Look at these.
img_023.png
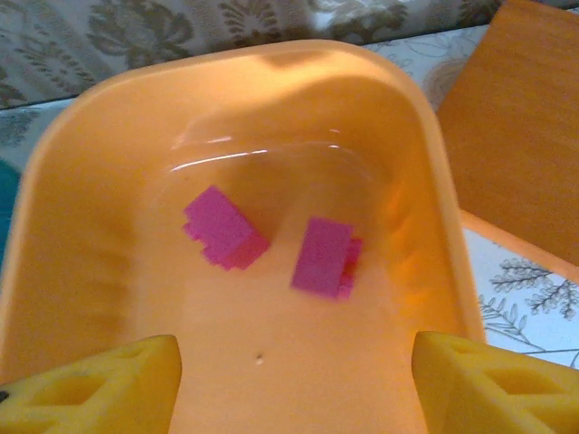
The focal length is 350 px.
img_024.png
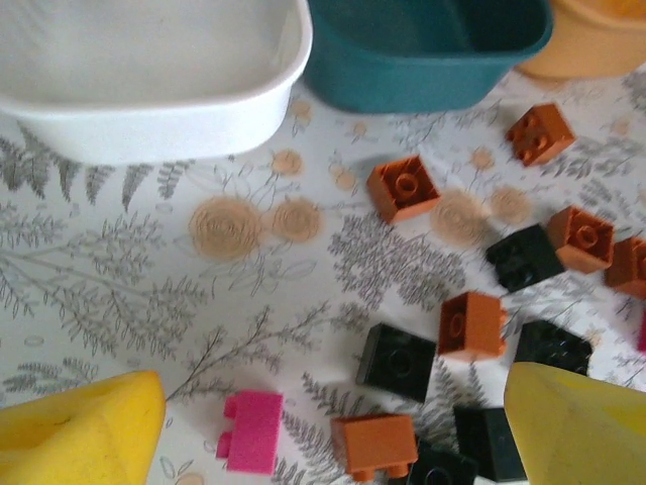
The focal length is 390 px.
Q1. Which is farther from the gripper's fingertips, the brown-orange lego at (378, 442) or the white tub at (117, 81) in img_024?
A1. The white tub.

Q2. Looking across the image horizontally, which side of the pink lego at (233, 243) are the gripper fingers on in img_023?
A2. Right.

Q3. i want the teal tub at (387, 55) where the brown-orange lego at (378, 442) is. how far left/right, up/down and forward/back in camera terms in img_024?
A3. Left by 0.9 cm, down by 18.4 cm, back by 3.3 cm.

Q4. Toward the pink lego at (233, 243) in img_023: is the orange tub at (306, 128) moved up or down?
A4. Down.

